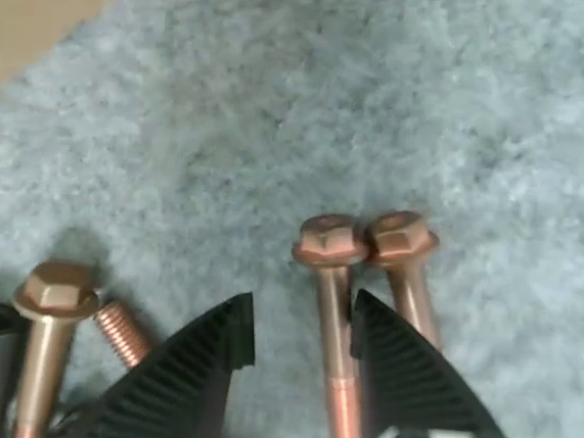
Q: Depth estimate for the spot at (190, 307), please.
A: 13.4 cm.
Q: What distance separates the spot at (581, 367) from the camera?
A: 14.9 cm.
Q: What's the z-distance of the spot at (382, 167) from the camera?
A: 13.1 cm.
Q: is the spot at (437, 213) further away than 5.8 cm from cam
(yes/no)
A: Yes.
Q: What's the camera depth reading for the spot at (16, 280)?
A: 12.9 cm.
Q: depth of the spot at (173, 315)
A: 13.4 cm.
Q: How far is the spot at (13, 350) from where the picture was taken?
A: 12.0 cm.
